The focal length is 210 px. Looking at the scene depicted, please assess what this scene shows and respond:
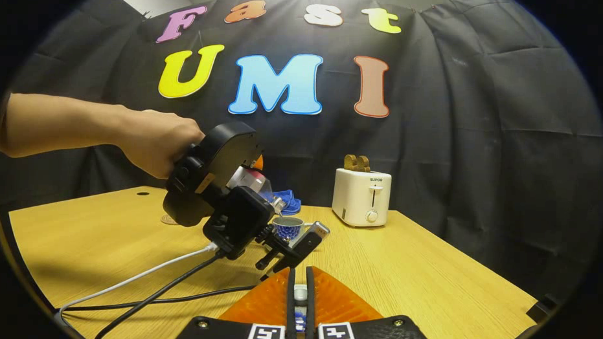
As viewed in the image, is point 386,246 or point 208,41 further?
point 208,41

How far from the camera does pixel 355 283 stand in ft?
0.842

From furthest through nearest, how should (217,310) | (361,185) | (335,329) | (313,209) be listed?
(313,209) > (361,185) > (217,310) > (335,329)

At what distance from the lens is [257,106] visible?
74.4 centimetres

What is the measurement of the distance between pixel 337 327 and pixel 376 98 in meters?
0.847

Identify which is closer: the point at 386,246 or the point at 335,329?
the point at 335,329

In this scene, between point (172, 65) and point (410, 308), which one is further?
point (172, 65)

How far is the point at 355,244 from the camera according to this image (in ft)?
1.348

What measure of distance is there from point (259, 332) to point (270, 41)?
0.999 meters

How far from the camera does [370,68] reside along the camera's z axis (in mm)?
747

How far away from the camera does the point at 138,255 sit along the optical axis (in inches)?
9.64

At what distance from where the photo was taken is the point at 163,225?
40.1cm

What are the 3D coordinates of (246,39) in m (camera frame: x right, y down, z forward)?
(-0.244, -0.675, 0.741)

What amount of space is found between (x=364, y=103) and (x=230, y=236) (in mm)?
750

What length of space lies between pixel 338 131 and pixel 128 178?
3.200ft

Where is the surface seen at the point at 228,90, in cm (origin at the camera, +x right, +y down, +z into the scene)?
(-28.9, -36.0, 73.9)

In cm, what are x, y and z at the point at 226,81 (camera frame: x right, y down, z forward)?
(-30.3, -41.3, 73.8)

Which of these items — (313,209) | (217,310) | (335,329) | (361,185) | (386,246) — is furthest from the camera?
(313,209)

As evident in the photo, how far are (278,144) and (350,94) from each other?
1.175 ft

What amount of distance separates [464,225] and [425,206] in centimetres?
19.2

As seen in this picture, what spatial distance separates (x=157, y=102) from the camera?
731 mm

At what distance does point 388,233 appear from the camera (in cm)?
48.4

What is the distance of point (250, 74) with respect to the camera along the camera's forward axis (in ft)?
2.426
